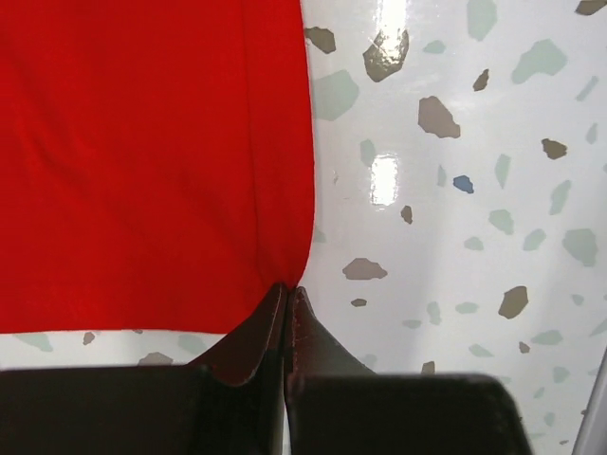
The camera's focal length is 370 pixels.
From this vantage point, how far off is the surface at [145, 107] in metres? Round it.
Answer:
0.14 metres
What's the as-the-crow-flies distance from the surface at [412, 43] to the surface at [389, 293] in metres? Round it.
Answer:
0.11 metres
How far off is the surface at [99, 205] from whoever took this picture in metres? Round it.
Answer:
0.15 metres
